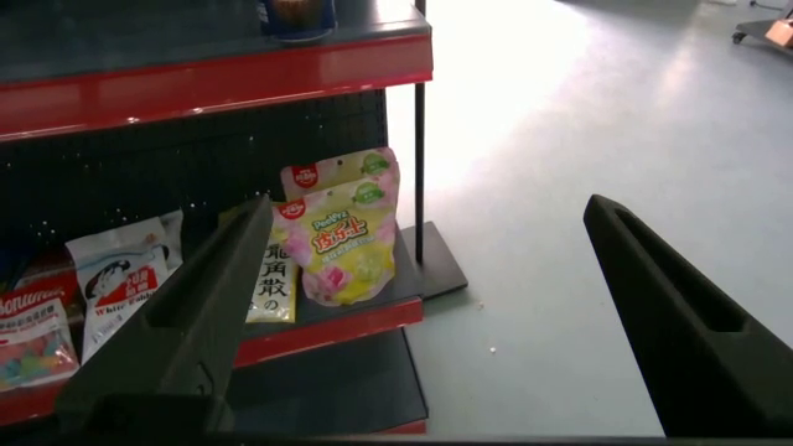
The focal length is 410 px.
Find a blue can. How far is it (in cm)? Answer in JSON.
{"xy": [299, 20], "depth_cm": 33.1}
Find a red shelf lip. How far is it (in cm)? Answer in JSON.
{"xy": [92, 100], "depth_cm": 31.7}
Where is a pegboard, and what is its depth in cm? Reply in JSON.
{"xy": [89, 181], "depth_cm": 72.6}
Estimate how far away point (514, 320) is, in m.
1.290
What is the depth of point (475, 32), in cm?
255.0
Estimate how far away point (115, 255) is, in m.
0.666
